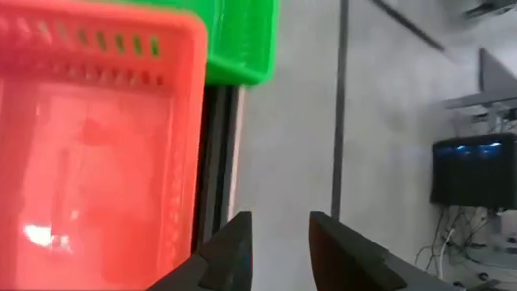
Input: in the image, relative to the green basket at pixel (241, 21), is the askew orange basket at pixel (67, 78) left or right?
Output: Left
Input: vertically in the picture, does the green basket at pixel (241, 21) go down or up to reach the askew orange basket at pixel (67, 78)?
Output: Down
